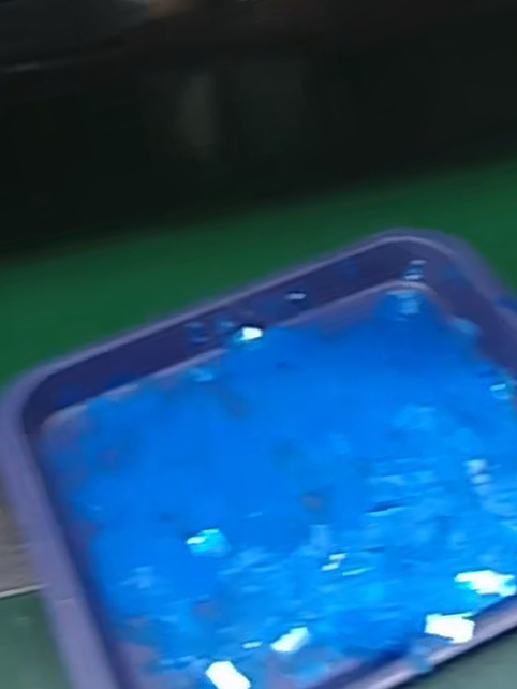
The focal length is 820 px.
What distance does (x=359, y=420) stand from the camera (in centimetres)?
44.0

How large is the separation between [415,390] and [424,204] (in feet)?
3.923

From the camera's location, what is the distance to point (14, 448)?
404 mm

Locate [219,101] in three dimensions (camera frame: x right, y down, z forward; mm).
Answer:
(-69, -407, 1371)

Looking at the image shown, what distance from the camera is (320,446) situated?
43.2cm

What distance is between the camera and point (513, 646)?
38.5 cm

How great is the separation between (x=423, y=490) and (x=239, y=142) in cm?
112.0

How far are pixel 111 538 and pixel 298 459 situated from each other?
10.2cm

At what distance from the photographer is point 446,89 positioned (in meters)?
1.507

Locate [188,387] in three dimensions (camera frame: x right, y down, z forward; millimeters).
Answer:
(-40, 24, 457)

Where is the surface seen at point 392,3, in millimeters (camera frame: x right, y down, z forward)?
(221, -579, 1420)

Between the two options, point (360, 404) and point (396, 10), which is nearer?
point (360, 404)

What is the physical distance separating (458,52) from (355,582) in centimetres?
127.3

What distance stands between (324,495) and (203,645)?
0.308 feet

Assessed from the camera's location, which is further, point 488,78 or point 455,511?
point 488,78

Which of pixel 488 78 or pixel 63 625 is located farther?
pixel 488 78

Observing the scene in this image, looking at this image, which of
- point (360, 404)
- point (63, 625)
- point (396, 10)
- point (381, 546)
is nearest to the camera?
point (63, 625)

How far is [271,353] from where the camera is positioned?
466 mm

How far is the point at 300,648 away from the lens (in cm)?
37.2

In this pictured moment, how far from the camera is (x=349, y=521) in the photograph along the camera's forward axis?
16.09 inches

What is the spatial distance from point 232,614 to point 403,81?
1290 millimetres

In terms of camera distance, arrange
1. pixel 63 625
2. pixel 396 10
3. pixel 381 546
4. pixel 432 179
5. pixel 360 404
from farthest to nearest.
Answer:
1. pixel 432 179
2. pixel 396 10
3. pixel 360 404
4. pixel 381 546
5. pixel 63 625

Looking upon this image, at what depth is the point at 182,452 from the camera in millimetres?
428
